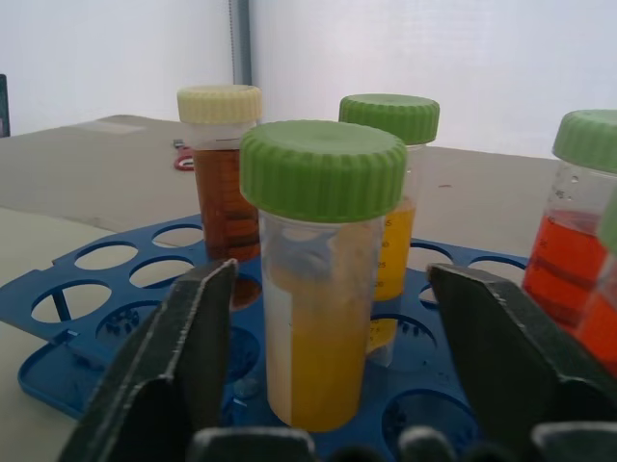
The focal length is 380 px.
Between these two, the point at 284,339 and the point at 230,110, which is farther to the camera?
the point at 230,110

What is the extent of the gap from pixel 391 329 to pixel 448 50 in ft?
2.573

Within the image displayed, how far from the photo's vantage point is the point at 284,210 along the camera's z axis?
0.252 ft

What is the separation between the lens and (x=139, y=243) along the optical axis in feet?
0.630

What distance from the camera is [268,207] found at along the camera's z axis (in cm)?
7.9

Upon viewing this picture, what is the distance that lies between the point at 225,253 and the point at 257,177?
106 millimetres

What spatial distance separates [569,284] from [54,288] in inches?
7.72

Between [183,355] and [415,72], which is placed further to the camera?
[415,72]

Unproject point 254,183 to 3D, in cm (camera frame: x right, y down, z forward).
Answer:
(-1.0, -1.0, 7.9)

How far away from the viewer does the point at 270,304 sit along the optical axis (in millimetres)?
95

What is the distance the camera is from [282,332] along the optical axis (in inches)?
3.76

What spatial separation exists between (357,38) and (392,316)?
2.682 ft

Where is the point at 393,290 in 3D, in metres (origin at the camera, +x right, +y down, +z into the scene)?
(0.037, 0.025, 0.157)

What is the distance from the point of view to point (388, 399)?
114 millimetres

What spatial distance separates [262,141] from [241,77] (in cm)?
97.7

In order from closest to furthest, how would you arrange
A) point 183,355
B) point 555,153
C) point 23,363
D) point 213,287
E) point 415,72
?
point 183,355, point 213,287, point 555,153, point 23,363, point 415,72

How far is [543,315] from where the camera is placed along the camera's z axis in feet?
0.221

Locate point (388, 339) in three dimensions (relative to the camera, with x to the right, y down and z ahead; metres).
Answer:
(0.031, 0.040, 0.140)

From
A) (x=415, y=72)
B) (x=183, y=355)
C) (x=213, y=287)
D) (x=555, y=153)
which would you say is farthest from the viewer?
(x=415, y=72)

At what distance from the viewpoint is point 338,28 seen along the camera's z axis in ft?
2.726

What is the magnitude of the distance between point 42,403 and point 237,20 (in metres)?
0.953

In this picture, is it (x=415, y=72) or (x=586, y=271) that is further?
(x=415, y=72)

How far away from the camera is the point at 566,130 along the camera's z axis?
0.117 meters
